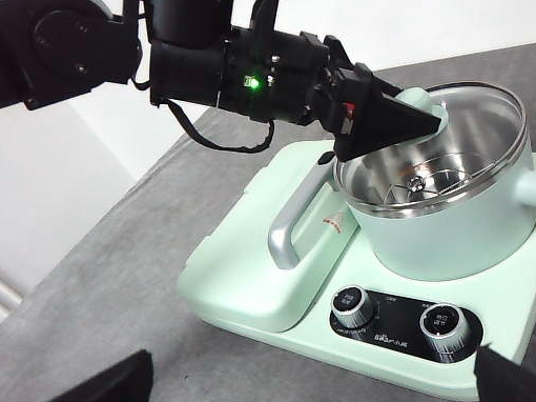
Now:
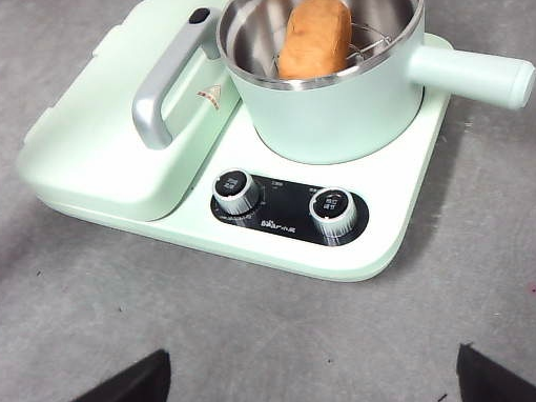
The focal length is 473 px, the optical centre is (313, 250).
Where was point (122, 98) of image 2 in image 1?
[262, 227]
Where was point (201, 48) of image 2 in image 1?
[327, 183]
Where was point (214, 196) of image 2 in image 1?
[333, 310]
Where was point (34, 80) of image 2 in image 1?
[199, 212]
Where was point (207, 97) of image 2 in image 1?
[331, 223]
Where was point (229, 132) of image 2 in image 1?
[350, 252]
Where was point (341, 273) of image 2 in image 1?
[454, 391]
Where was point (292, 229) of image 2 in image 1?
[404, 344]
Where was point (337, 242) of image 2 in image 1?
[451, 359]
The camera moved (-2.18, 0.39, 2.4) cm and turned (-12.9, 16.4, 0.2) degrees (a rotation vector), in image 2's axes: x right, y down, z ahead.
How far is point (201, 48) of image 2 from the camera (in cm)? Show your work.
In image 1: (327, 183)
Lens distortion: small
Without the rotation = (327, 183) rotated by (12.9, -16.4, -0.2) degrees = (184, 64)
Disparity in x = 184 - 201 = -17 px
Pixels from centre = 184 - 313 = -129 px
Depth = (focal length × move right - pixels from centre × move ahead) / disparity = (473 × (-2.18) - (-129) × 2.4) / (-17) = (-1031.14 - (-309.6)) / (-17) = -721.54 / (-17) = 42.4 cm
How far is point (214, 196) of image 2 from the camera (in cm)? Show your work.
In image 1: (333, 310)
Lens distortion: small
Without the rotation = (333, 310) rotated by (12.9, -16.4, -0.2) degrees = (195, 203)
Disparity in x = 195 - 214 = -19 px
Pixels from centre = 195 - 313 = -118 px
Depth = (focal length × move right - pixels from centre × move ahead) / disparity = (473 × (-2.18) - (-118) × 2.4) / (-19) = (-1031.14 - (-283.2)) / (-19) = -747.94 / (-19) = 39.4 cm
